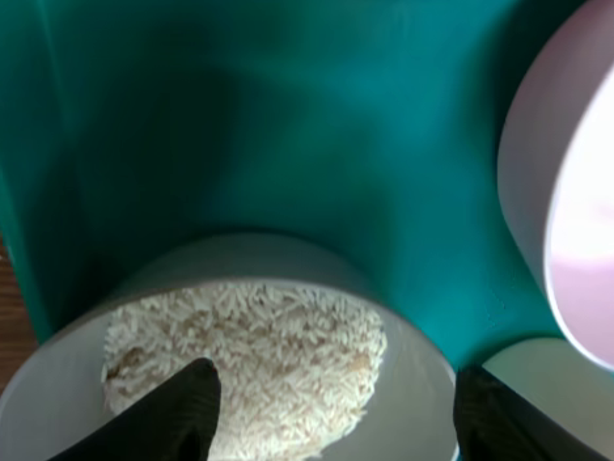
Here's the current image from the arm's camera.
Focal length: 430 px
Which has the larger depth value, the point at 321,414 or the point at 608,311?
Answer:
The point at 321,414.
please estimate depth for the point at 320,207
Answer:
0.135 metres.
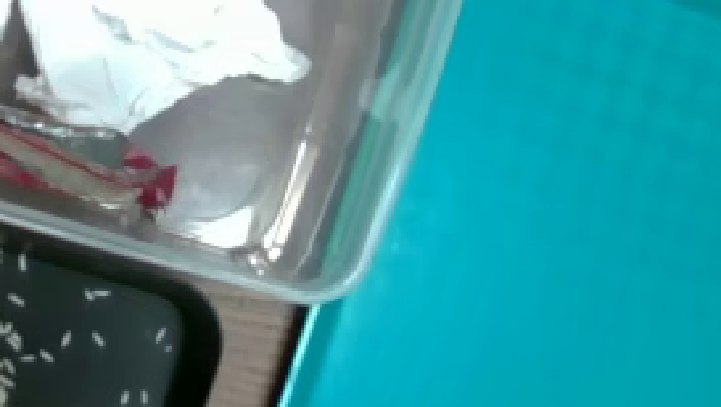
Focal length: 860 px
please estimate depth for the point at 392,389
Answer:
0.385 metres.
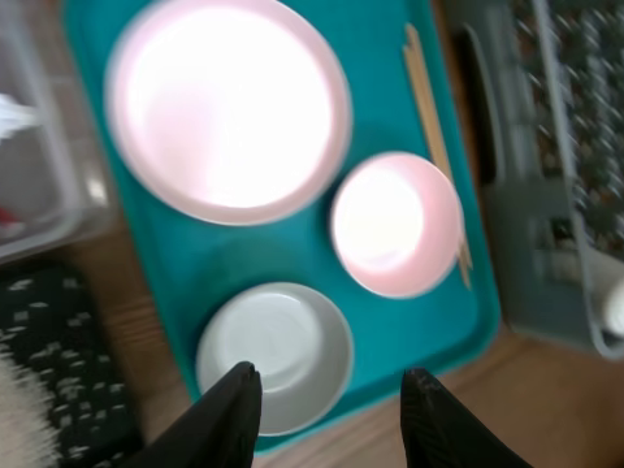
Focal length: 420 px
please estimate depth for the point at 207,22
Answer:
0.342 metres.
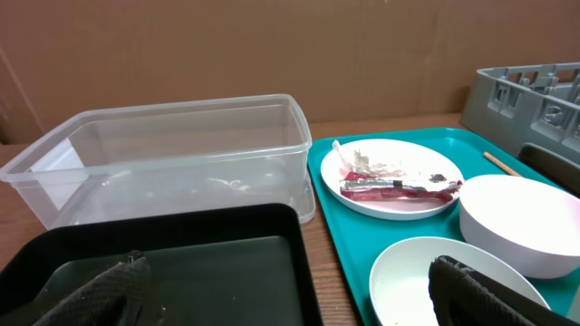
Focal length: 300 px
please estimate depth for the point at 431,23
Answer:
0.546 metres.
